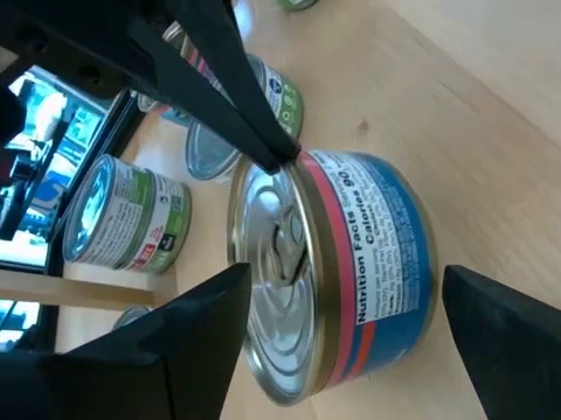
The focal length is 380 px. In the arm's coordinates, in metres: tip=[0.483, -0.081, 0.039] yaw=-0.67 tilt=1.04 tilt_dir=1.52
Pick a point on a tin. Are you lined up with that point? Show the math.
Tin: at (329, 228)
Going straight down, the gripper lands at: (428, 301)
Error right in the image ≈ 0.011 m (as if seen from straight overhead; perspective puts the point's pixel left of the landing spot)
Error up in the image ≈ 0.006 m
Image right, in the arm's axes = (cos(yaw), sin(yaw)) = (cos(-0.67), sin(-0.67)) = (0.784, -0.621)
Image up, in the arm's axes = (-sin(yaw), cos(yaw)) = (0.621, 0.784)
Move = error right × image right + error up × image up = 0.011 × (0.784, -0.621) + 0.006 × (0.621, 0.784) = (0.012, -0.002) m
Target = tip + move = (0.483, -0.081) + (0.012, -0.002) = (0.495, -0.083) m
Distance to move = √(0.012² + (-0.002)²) = 0.012 m
Lined up (within 0.02 m)? 0.012 < 0.02, so yes
